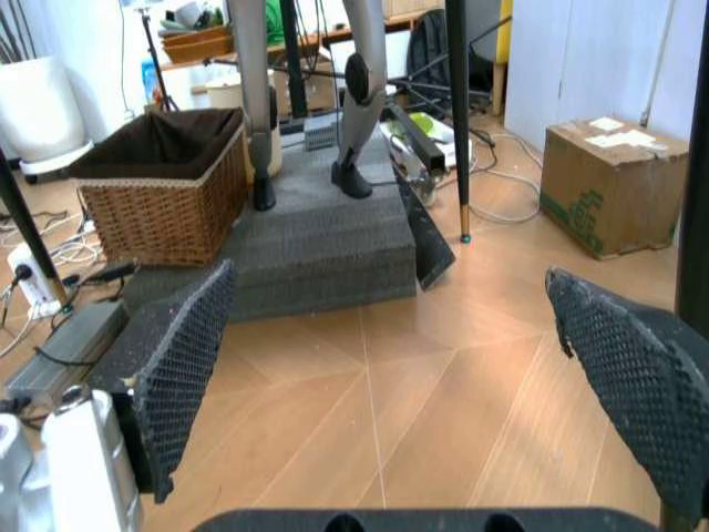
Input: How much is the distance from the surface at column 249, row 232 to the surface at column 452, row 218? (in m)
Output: I'd say 0.664 meters.
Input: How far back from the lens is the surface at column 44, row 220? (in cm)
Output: 170.1 centimeters or so.
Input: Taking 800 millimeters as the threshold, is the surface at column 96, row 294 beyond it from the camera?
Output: Yes
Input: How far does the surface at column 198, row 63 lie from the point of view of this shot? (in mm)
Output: I'd estimate 2011 millimeters.
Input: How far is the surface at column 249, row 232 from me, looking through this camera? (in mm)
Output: 1071 millimeters, roughly.
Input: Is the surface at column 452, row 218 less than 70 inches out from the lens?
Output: Yes
